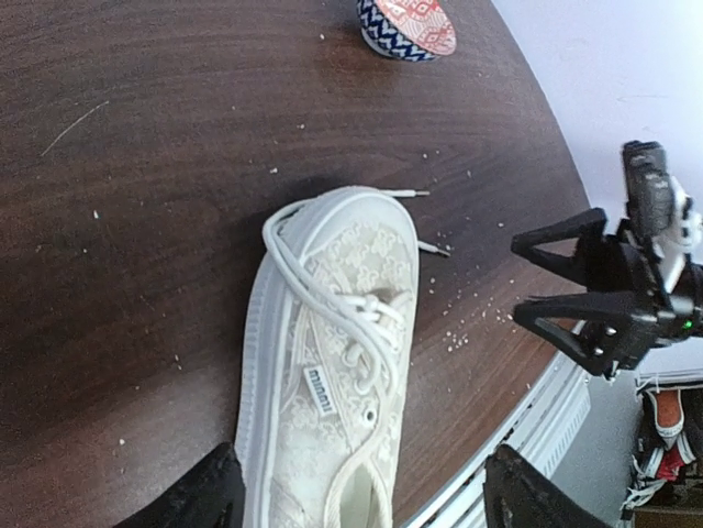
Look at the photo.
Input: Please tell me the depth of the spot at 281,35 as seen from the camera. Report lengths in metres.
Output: about 0.269 metres
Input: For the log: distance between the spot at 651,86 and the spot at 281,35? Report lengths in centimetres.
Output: about 66.4 centimetres
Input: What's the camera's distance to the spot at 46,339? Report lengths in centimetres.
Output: about 14.5 centimetres
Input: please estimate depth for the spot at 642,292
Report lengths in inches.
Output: about 7.1 inches
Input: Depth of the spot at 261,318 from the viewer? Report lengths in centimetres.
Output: about 19.5 centimetres
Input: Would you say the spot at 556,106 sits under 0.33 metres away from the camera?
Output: no
